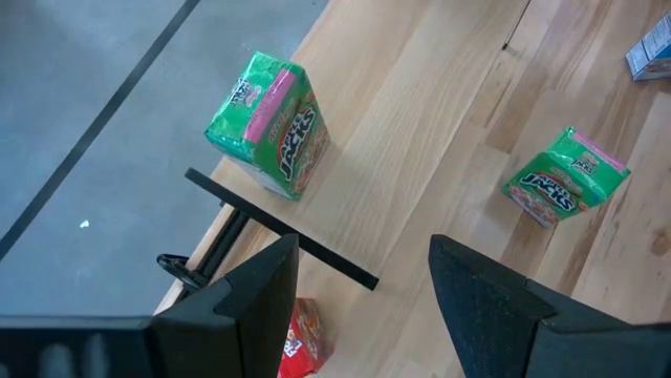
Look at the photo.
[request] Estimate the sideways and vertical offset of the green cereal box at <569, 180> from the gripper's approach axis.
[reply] Right 22.1 centimeters, down 4.8 centimeters.
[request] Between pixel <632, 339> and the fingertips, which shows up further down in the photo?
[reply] Pixel <632, 339>.
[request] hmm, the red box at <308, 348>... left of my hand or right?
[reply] Left.
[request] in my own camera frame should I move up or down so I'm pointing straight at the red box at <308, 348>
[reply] Down.
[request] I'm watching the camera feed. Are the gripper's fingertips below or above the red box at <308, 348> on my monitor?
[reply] Above.
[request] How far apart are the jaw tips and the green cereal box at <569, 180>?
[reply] 31.8 centimeters.
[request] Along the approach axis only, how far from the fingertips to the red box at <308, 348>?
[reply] 16.0 centimeters.
